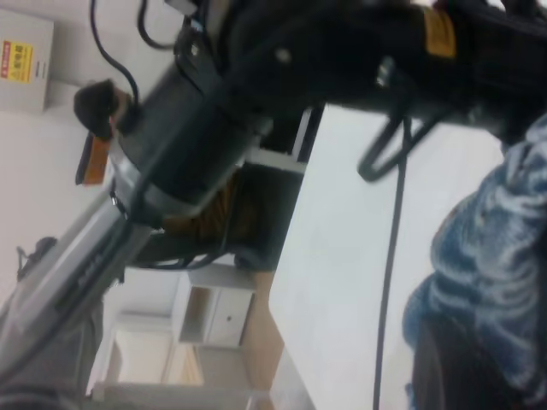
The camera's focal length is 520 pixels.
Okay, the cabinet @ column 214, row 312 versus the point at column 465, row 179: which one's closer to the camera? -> the point at column 465, row 179
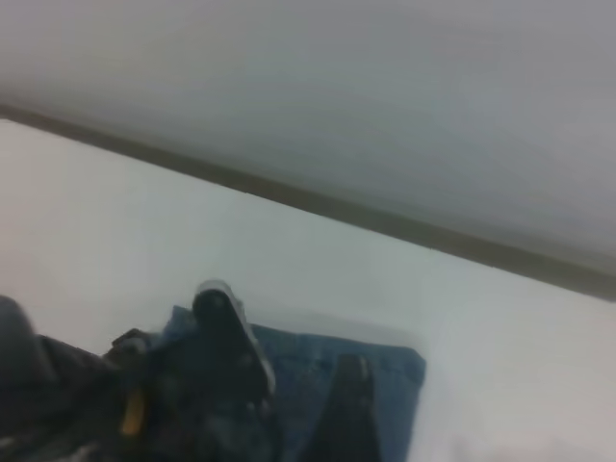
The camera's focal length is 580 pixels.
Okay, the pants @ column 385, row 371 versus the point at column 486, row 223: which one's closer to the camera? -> the pants @ column 385, row 371
